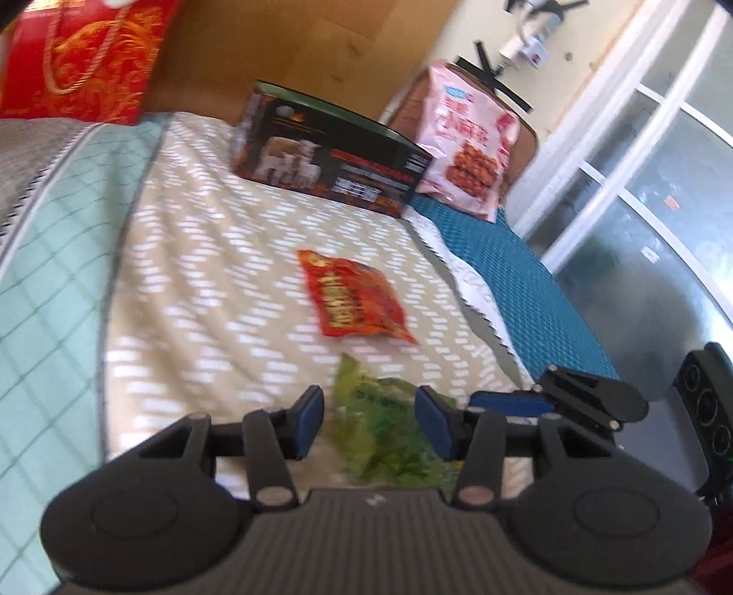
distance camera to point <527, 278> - 47.6 centimeters
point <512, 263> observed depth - 48.6 centimeters
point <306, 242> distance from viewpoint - 25.4 centimeters
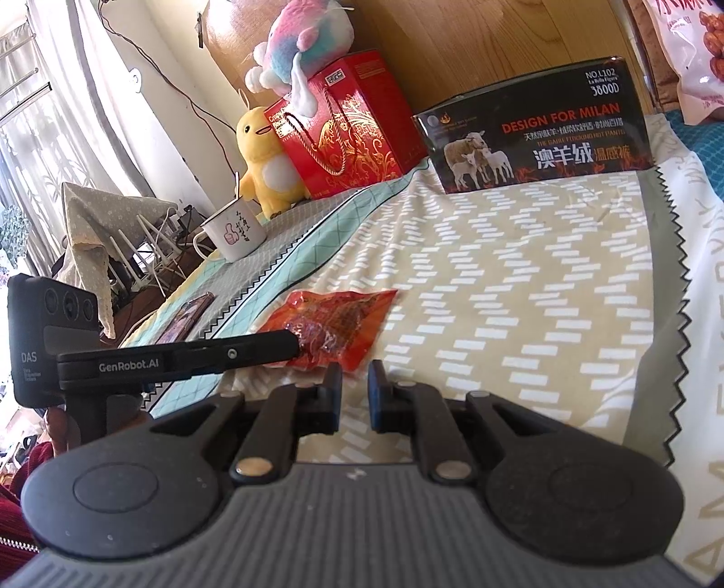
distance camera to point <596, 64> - 14.8 centimeters
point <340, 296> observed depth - 23.5 centimeters
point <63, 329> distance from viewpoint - 17.0 centimeters
